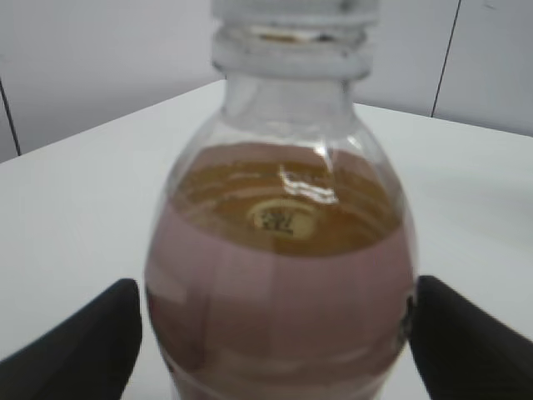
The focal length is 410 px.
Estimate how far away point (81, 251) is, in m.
0.30
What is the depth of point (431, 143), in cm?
50.6
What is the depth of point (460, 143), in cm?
51.1
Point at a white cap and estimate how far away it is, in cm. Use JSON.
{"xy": [328, 16], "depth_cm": 59.3}
